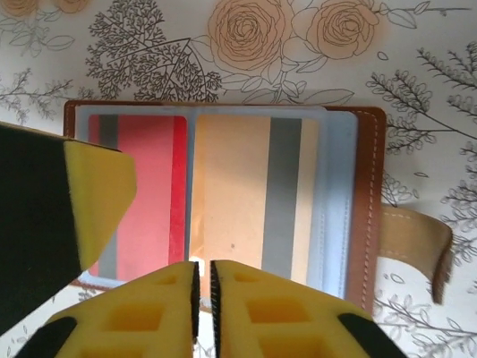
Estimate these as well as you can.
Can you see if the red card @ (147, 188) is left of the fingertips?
Yep.
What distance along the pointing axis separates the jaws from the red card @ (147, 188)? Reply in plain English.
About 7.7cm.
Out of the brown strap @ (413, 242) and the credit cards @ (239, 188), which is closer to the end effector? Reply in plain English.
the credit cards
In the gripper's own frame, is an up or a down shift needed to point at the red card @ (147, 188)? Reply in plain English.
To aim directly at the red card @ (147, 188), the end effector must shift, in its own frame, down.
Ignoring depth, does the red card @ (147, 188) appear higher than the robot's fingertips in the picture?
Yep.
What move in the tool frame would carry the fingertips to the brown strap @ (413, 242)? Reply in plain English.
Move the gripper 8.4cm to the right, 2.3cm down and 3.8cm forward.
